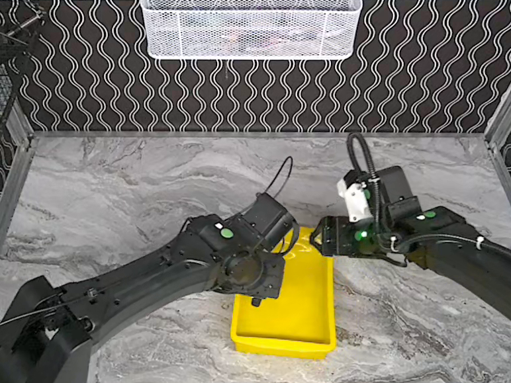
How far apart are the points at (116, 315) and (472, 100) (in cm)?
104.1
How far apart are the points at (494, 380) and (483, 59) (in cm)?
67.3
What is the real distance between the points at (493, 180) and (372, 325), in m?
0.494
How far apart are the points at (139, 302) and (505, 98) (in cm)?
104.8
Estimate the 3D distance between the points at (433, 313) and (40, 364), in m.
0.746
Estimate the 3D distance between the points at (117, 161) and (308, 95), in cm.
48.5
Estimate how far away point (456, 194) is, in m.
1.115
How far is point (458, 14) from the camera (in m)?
1.016
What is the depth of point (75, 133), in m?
1.266
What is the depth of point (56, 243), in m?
1.041
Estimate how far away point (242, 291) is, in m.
0.758
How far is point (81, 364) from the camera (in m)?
0.452
